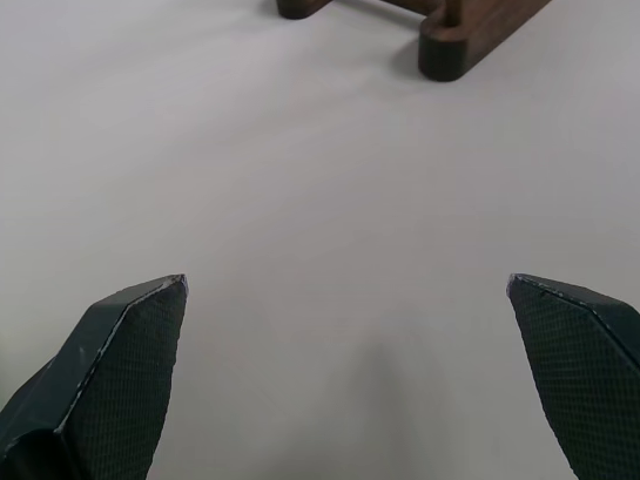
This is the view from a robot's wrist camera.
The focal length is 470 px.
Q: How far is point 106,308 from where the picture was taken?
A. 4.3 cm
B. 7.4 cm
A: B
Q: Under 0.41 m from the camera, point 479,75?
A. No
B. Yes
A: B
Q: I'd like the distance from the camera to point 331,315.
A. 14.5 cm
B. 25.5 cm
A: A
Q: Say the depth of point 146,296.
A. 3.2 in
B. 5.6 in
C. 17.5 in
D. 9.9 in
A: A
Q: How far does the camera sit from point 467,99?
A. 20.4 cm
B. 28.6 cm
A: A
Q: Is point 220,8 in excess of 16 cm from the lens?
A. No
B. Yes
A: B
